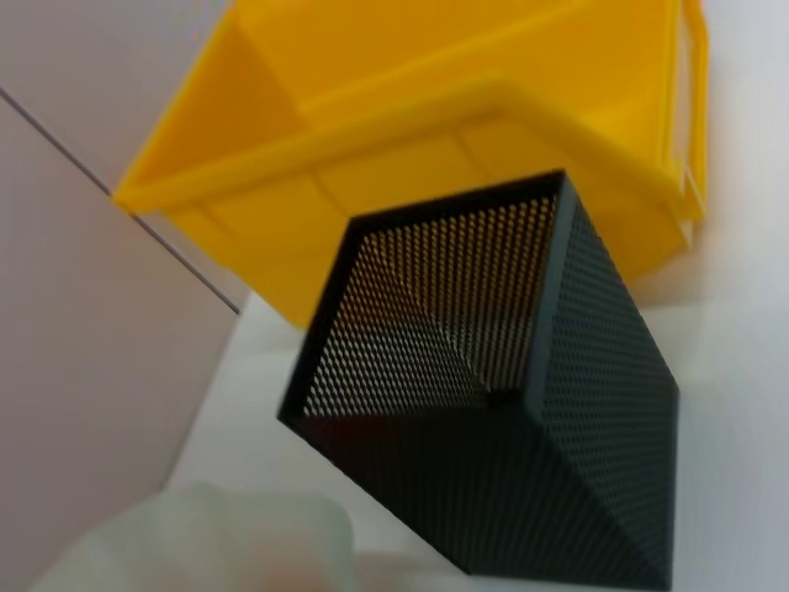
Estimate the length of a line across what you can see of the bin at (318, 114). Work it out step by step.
Physical size ≈ 23.3 cm
Edges: (134, 163), (704, 163)
Apparent size = 704 − 134 = 570 px
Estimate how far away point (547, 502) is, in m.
0.193
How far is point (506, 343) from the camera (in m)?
0.263
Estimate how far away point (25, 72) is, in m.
0.349
